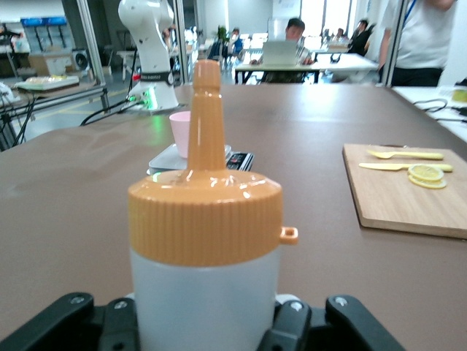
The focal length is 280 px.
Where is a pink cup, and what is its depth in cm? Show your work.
Position in the image: (180, 118)
Endpoints: (179, 112), (179, 155)
Span in pixels = 155 − 112 = 43 px
Real span ≈ 9.0 cm
Distance from the camera = focal length × real span ÷ span in pixels = 280 × 9.0 ÷ 43 = 58.6 cm
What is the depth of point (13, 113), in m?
1.380
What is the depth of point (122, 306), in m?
0.109
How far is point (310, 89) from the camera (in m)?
1.499
